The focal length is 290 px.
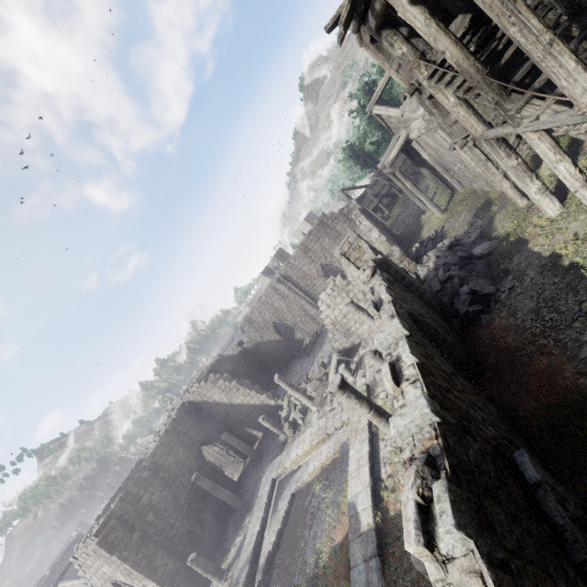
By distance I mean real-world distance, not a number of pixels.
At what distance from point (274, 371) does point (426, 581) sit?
25.7 metres

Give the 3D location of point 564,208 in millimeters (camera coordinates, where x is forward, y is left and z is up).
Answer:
(10297, -9509, 2976)

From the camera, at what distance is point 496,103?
7.54 metres

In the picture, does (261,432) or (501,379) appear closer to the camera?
(501,379)

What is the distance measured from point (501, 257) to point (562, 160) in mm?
4698

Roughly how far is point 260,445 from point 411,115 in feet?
81.4

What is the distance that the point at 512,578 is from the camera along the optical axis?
9.62ft

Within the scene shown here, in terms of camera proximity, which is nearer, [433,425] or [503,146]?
[433,425]

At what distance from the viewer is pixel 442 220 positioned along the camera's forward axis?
65.3 ft

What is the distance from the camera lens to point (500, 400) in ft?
26.8

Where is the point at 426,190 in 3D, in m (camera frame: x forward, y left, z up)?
(28.89, -13.05, 10.16)

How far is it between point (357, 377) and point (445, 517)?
46.7ft

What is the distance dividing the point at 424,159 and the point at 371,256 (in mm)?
14210

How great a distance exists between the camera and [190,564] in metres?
14.9

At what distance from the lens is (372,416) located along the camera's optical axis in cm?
927

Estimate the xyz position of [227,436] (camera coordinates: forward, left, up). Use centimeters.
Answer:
(2117, 480, -1029)

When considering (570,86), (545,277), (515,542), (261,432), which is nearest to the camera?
(515,542)

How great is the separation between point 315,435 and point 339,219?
17.7 m

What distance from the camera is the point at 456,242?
1520 centimetres

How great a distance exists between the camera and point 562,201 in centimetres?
1063

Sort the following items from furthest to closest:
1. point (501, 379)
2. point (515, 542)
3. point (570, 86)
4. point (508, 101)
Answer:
1. point (501, 379)
2. point (508, 101)
3. point (570, 86)
4. point (515, 542)

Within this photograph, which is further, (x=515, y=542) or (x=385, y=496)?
(x=385, y=496)

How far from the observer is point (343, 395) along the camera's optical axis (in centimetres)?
920
